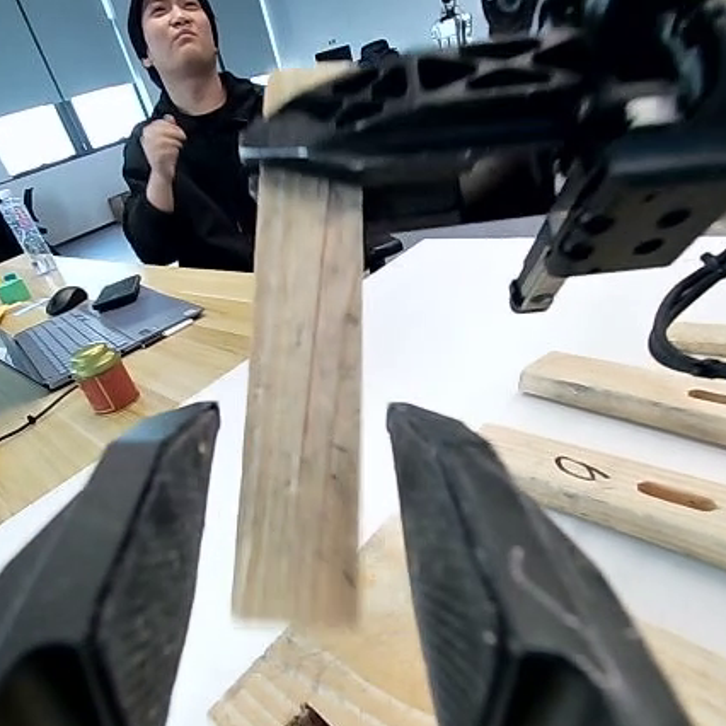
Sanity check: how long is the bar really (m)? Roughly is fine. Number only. 0.10
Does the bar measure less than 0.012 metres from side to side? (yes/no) No
